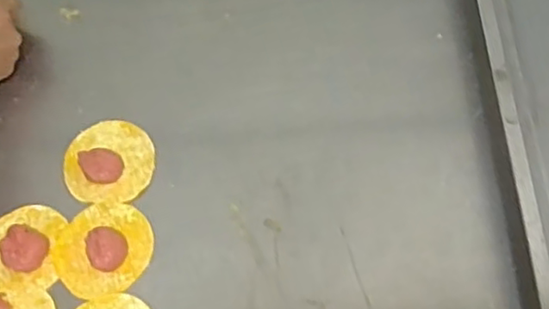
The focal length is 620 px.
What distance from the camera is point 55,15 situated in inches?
26.87

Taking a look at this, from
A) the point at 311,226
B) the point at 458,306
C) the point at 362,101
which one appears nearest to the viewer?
the point at 458,306

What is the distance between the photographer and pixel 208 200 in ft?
1.84

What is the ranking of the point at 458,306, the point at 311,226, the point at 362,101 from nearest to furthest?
the point at 458,306
the point at 311,226
the point at 362,101

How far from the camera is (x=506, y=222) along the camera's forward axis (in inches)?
21.07

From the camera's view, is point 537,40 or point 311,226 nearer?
point 311,226

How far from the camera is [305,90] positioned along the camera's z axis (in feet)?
2.01

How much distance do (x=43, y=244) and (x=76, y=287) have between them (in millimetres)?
48

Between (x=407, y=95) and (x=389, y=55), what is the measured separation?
0.155 feet

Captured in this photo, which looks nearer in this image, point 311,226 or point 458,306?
point 458,306

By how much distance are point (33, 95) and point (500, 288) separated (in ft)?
1.57

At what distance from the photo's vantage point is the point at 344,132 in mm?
586

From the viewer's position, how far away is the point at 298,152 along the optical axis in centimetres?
58.1

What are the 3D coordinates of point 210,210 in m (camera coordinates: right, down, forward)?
(-0.056, 0.050, 0.555)

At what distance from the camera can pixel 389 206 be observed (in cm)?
54.5

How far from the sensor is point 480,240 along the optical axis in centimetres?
52.4

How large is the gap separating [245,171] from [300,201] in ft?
0.20

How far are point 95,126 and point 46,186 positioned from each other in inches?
2.77

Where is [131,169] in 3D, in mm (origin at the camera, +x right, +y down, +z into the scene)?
(-130, 15, 583)

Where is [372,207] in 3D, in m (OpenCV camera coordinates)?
(0.088, 0.048, 0.546)

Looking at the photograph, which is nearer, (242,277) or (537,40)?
(242,277)

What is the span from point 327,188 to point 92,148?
21.9cm

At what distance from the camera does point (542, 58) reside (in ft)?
2.05
